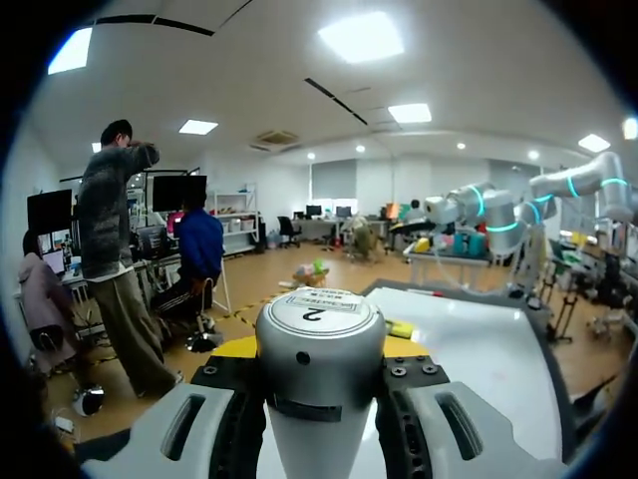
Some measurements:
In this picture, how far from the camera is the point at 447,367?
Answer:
~0.33 m
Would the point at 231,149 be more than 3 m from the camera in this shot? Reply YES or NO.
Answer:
YES
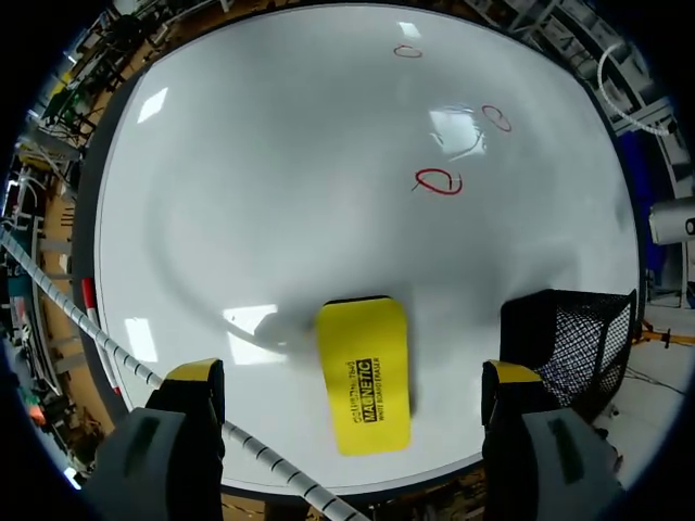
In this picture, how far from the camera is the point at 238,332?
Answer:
~0.14 m
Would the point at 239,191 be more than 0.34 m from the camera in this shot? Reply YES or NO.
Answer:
NO
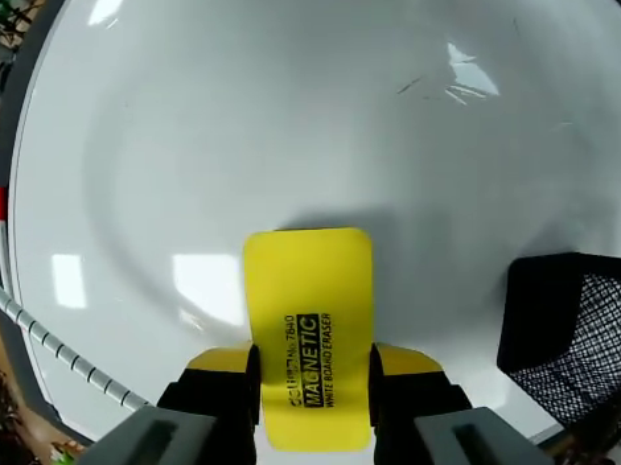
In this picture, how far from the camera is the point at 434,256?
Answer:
~0.13 m
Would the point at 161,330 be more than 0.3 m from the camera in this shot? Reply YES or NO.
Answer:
NO
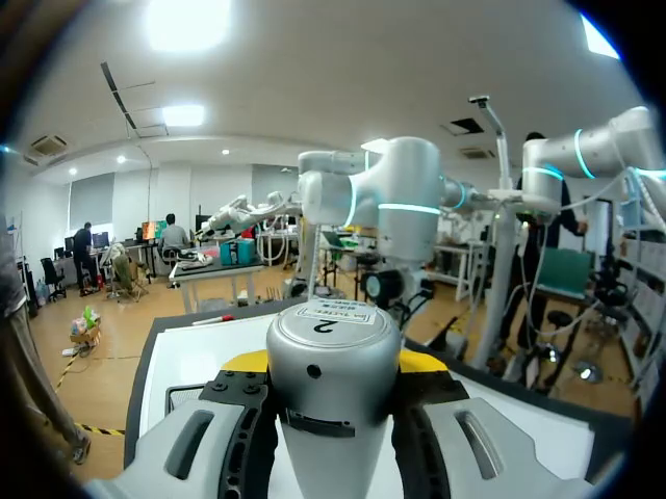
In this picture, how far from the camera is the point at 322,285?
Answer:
~2.69 m
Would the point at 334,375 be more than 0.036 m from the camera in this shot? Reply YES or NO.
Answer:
YES
